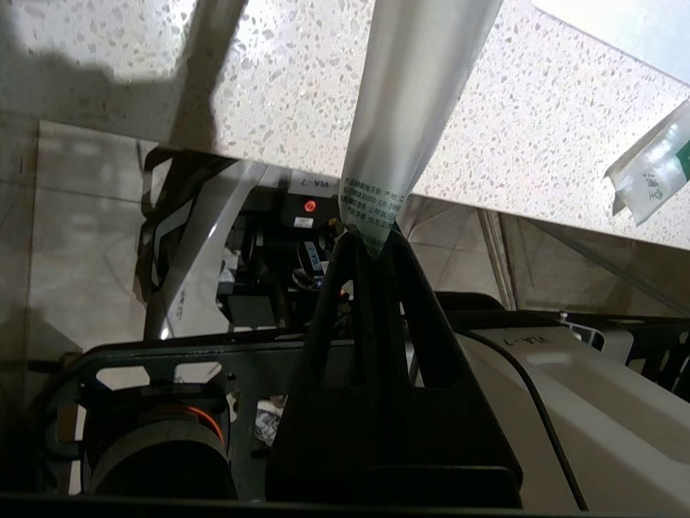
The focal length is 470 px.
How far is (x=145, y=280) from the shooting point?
107.9 centimetres

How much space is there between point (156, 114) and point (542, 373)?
36.1cm

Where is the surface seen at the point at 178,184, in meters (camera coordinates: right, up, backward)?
(-0.360, 0.160, -1.001)

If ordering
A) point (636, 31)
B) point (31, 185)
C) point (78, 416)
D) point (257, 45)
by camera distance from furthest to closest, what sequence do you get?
point (31, 185), point (636, 31), point (78, 416), point (257, 45)

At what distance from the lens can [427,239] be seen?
1.472 meters

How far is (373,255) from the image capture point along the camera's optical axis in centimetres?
11.7

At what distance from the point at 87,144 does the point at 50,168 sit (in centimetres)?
9.4

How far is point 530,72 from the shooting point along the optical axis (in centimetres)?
30.5

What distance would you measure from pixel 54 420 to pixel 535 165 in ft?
1.252

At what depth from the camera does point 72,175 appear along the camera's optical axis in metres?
1.013

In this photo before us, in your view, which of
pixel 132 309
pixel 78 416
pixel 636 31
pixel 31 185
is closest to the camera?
pixel 78 416

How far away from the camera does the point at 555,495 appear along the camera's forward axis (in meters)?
0.291

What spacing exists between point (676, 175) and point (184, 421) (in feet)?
1.332

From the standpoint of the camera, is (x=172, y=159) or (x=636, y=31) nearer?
(x=636, y=31)

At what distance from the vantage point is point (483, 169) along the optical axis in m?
0.330

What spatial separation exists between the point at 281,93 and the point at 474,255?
1.423m

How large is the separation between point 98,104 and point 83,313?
3.685ft

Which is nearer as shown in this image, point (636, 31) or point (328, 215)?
point (636, 31)

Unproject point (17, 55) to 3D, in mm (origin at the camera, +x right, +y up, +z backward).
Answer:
(-143, 89, -200)

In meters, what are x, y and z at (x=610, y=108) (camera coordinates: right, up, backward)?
(0.193, 0.110, -0.347)

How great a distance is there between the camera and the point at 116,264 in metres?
1.146

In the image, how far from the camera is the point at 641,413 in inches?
14.91
